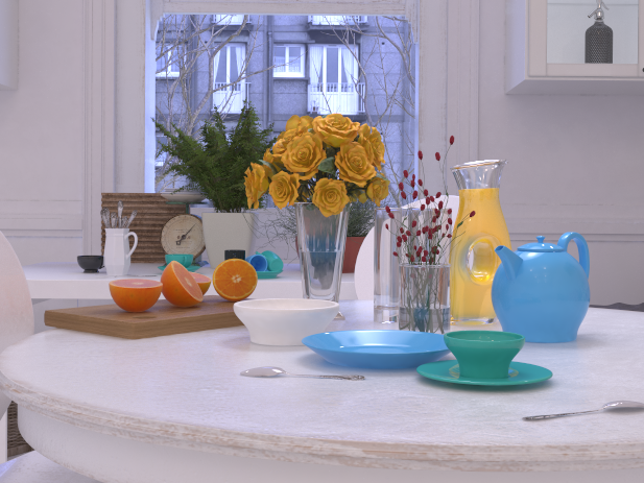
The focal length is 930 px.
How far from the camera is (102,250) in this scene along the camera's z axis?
3.13m

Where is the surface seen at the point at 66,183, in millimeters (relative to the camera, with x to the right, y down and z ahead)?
(-943, -217, 3443)

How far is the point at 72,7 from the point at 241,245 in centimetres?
124

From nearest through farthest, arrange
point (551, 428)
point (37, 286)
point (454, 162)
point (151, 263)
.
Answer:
point (551, 428)
point (37, 286)
point (151, 263)
point (454, 162)

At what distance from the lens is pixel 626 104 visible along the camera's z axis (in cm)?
338

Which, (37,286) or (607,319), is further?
(37,286)

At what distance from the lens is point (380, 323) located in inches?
58.2

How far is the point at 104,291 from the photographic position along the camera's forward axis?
2430mm

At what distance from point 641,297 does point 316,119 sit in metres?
2.31

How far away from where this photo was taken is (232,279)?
1579mm

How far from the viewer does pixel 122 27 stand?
345cm

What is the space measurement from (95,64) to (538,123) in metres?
1.65

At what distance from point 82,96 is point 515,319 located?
252 centimetres

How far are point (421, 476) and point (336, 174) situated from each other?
2.42ft

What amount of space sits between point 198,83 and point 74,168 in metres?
3.43

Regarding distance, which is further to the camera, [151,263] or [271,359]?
[151,263]

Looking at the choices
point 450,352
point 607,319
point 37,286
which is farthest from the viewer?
point 37,286

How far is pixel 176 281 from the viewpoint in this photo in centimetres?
145

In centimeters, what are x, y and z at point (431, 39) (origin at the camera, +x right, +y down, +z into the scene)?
(41, -76, 342)

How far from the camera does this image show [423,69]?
3.43 meters

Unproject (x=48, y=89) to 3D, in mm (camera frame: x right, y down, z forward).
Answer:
(-1008, -563, 3432)

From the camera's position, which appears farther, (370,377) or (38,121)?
(38,121)

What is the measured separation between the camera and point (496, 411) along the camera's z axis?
852mm
